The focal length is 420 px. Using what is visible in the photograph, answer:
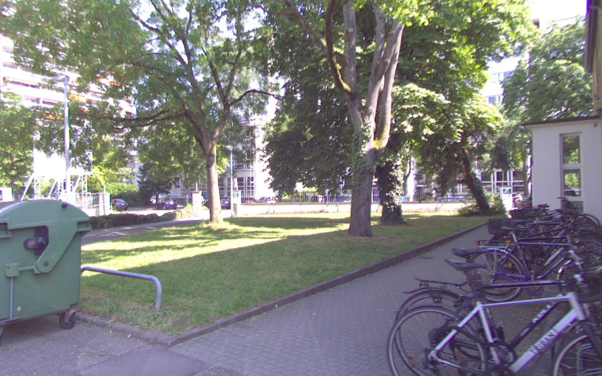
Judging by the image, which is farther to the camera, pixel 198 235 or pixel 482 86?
pixel 482 86

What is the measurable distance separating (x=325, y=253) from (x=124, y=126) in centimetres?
1086

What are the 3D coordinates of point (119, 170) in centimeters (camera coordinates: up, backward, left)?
(92, -2180, 979)

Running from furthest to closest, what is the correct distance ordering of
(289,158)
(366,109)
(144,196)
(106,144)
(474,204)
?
1. (144,196)
2. (474,204)
3. (289,158)
4. (106,144)
5. (366,109)

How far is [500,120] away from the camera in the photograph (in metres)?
20.8

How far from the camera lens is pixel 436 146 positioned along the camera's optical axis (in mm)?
21530

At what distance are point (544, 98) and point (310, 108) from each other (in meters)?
21.1

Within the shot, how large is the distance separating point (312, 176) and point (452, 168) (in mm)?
7417

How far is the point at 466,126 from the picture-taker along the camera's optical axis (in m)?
20.1

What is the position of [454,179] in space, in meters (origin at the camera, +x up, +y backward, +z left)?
(0.46, -23.39, -8.11)

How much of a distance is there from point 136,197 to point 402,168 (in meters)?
48.1

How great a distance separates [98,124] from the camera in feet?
48.5

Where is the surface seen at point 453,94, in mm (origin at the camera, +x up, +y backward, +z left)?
(4326, -20864, -7206)

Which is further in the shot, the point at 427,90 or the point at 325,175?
the point at 325,175

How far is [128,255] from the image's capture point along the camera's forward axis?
9.32m

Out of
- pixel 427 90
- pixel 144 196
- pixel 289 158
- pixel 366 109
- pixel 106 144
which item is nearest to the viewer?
pixel 366 109

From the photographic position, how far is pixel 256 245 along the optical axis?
35.4 feet

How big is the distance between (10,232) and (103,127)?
11.8 m

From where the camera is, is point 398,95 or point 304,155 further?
point 304,155

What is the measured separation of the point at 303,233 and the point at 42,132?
977 cm

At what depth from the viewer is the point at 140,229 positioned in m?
18.4

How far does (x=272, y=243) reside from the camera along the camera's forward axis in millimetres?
11016

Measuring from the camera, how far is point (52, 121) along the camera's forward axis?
561 inches
